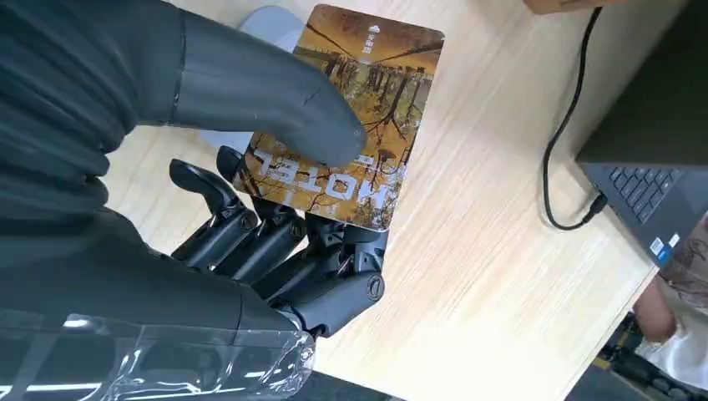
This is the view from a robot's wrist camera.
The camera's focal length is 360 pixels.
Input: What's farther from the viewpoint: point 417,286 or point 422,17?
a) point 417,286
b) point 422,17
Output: a)
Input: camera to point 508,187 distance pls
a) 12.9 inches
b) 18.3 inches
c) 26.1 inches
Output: a)
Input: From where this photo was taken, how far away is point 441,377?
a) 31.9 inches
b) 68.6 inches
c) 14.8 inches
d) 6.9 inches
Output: c)
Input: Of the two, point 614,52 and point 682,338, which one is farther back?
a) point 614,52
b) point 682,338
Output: b)
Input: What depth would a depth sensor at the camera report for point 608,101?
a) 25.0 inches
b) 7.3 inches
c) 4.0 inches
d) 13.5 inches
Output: d)
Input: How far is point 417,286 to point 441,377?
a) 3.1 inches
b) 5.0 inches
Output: b)
